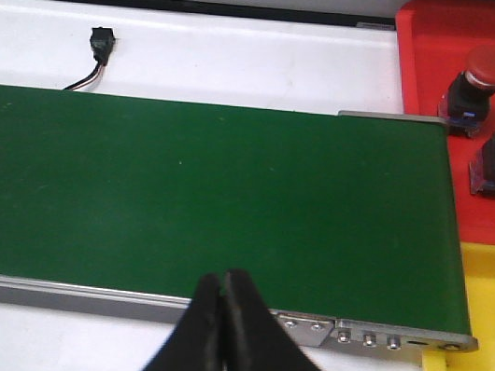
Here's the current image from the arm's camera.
Does the TCP fall short of the red tray located at 429,45 after 27 cm along its heading? Reply YES or NO. Answer: YES.
Does the TCP fall short of the yellow tray located at 474,343 after 8 cm along its heading? Reply YES or NO. Answer: YES.
Does the TCP fall short of the green conveyor belt located at 185,194 after 10 cm along its heading? Reply YES or NO. Answer: YES.
how much to move the arm left or right and up or down so it lines up with the yellow tray located at 474,343
Measure in centimetres. Digits only. Positive means right and down. Answer: 14.0, 10.3
Verify: TCP axis passes within 3 cm of the green conveyor belt located at 185,194. Reply YES or NO. Answer: NO.
Calculate the gripper-frame translation, excluding approach, that aligns the gripper with the red tray located at 429,45. Measure in centimetres. Digits only. Positive means right and down. Answer: 20.6, -4.0
